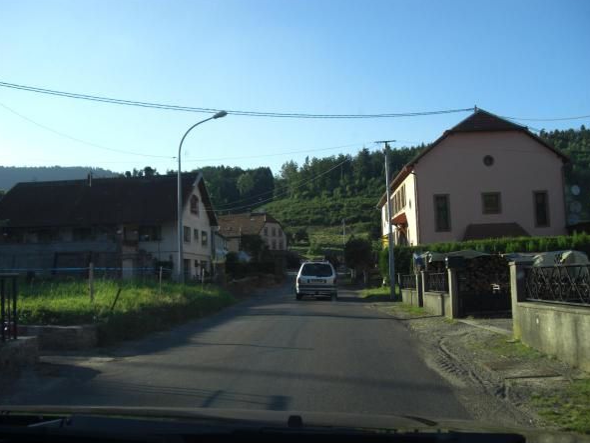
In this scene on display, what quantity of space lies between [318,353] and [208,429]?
788 centimetres

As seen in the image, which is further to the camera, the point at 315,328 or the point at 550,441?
the point at 315,328

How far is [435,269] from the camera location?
2432 centimetres

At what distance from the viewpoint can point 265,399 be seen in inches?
273

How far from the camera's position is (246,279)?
42320 millimetres

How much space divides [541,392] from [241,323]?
10.4 metres

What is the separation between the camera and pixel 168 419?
3377 mm

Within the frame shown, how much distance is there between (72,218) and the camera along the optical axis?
148 ft

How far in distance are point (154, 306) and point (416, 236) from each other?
2474 centimetres

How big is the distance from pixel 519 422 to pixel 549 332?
4.17m

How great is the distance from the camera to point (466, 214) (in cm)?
3788

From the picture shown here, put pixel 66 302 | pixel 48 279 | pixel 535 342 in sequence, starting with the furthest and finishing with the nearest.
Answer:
1. pixel 48 279
2. pixel 66 302
3. pixel 535 342

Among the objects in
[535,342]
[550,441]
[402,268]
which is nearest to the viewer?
[550,441]

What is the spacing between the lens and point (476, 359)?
34.0ft

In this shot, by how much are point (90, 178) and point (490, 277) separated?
1522 inches

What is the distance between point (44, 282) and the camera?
21.6m

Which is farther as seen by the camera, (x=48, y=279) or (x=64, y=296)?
(x=48, y=279)

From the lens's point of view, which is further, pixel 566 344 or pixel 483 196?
pixel 483 196

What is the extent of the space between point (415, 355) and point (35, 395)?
6.35 metres

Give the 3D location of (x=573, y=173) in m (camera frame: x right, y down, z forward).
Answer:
(25.92, -4.46, 55.10)

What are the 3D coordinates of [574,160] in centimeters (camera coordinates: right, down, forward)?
(2439, -531, 5166)

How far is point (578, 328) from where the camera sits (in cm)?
866

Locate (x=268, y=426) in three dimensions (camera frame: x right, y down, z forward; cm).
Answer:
(-14, 108, 313)
